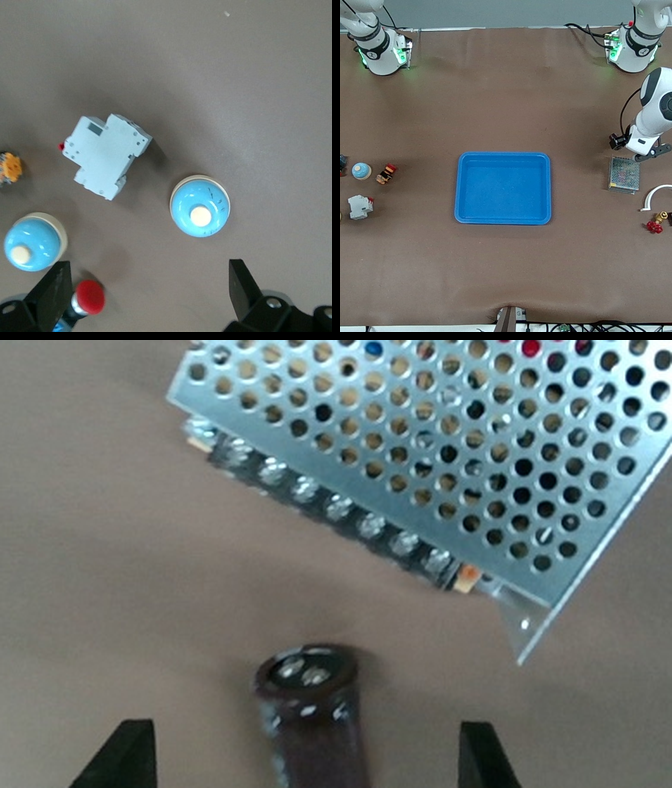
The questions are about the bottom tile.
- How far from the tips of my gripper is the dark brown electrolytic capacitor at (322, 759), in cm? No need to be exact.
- 2 cm.
